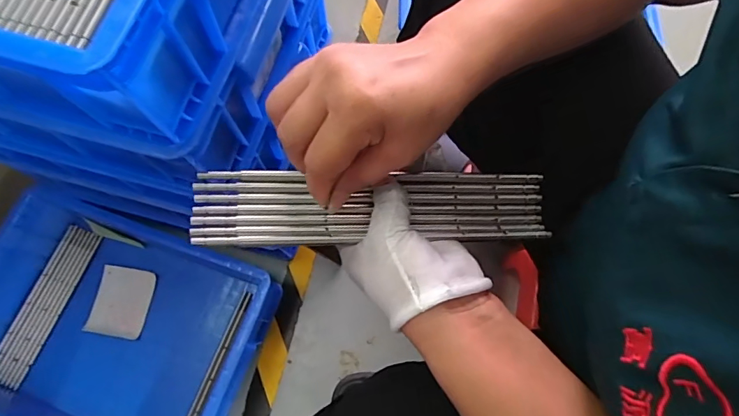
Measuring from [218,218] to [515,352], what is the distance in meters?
0.204

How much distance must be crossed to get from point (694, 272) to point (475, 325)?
117 millimetres

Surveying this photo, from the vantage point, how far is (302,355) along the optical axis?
66.9 cm

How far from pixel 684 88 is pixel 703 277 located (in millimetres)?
109

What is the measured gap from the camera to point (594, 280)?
10.29 inches

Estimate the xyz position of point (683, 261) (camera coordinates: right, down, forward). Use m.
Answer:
(0.130, 0.022, 0.182)

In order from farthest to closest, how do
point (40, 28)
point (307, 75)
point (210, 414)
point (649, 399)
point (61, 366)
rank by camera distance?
point (61, 366) > point (210, 414) > point (40, 28) > point (307, 75) > point (649, 399)

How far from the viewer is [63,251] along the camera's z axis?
70.9 centimetres

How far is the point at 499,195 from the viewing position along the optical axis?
335 mm

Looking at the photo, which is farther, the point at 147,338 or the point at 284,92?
the point at 147,338

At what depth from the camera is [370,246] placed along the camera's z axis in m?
0.279

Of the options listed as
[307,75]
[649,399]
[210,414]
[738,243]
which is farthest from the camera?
[210,414]

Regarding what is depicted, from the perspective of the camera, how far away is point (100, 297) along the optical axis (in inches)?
27.11

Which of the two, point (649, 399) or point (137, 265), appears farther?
point (137, 265)

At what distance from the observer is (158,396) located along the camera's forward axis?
646 millimetres

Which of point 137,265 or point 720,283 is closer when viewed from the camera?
point 720,283

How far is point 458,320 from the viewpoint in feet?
0.850

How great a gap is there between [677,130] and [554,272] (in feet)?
0.613

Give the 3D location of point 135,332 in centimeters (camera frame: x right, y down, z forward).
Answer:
(-35.8, 19.0, 67.3)

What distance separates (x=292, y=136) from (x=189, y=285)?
1.710ft

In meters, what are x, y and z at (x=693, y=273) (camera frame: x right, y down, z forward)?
(0.129, 0.026, 0.176)

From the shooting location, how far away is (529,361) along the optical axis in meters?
0.258

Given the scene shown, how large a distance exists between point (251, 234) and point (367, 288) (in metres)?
0.084
